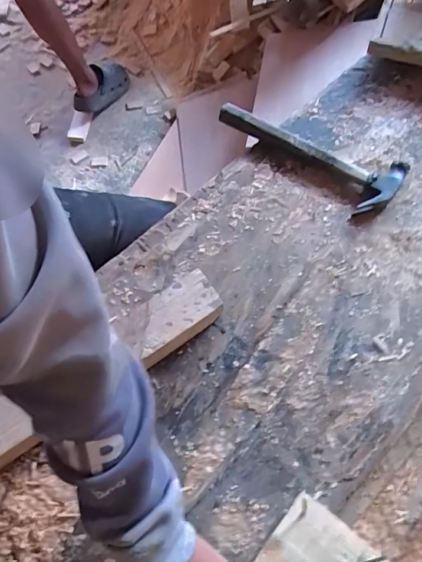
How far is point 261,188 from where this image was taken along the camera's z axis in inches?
24.85

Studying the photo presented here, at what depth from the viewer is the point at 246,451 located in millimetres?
482

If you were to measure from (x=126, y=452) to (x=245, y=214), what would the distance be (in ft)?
1.212

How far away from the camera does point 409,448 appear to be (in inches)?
20.04

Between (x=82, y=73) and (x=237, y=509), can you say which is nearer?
(x=237, y=509)

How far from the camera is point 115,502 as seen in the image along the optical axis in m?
0.353

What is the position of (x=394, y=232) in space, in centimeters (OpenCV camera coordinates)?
(24.6, -6.4, 59.1)

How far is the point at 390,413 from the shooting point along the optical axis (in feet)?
1.615

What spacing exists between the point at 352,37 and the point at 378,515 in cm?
140.5

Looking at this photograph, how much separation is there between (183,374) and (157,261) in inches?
6.20

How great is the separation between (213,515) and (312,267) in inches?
12.37

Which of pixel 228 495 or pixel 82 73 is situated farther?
pixel 82 73

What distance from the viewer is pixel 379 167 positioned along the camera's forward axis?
63.7 cm

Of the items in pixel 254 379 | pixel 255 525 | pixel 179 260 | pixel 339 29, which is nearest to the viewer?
pixel 255 525

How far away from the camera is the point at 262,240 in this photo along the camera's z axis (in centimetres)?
59.6

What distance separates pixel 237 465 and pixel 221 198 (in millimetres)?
348

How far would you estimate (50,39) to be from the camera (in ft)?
4.342

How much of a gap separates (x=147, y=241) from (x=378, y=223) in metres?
0.315

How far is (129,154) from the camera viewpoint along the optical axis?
5.168 feet

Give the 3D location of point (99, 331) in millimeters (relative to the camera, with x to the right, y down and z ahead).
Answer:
(-72, 32, 284)

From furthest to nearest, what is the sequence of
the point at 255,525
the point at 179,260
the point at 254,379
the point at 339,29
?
the point at 339,29 → the point at 179,260 → the point at 254,379 → the point at 255,525

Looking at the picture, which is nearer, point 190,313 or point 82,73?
point 190,313

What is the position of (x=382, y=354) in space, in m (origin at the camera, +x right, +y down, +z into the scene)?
(0.203, 0.087, 0.521)
